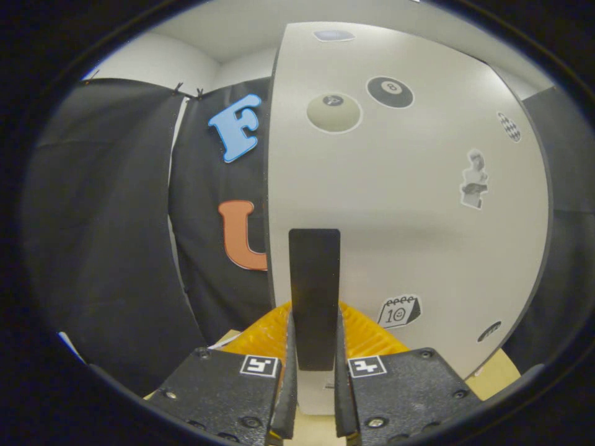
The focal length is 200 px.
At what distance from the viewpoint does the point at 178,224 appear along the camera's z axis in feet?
3.174

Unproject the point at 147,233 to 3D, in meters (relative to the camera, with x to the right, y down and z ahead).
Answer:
(-0.773, 0.059, 0.800)

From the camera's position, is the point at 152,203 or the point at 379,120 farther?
the point at 152,203

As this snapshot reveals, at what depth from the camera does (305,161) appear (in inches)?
6.42

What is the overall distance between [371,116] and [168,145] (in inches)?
45.86

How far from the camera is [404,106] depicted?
0.144m

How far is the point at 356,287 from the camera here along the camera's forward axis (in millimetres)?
162

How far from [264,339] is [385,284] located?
4.76 inches

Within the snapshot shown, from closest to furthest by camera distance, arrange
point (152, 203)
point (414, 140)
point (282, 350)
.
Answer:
point (282, 350) < point (414, 140) < point (152, 203)

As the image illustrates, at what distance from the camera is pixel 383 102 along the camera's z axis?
0.486 ft

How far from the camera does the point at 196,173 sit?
94.0 centimetres

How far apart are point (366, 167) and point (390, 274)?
11.1 centimetres

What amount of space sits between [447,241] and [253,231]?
774 millimetres

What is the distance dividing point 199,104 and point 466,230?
1.420 meters

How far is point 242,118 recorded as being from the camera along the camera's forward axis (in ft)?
2.741

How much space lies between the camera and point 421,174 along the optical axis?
5.87 inches

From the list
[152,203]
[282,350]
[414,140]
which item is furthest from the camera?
[152,203]

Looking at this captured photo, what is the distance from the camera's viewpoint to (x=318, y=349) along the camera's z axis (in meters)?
0.124

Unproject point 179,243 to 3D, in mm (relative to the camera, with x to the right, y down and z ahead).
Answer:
(-668, 130, 976)

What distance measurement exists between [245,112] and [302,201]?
947mm

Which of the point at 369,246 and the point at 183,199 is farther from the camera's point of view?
the point at 183,199

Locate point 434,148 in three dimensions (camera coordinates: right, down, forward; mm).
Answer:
(128, -83, 143)
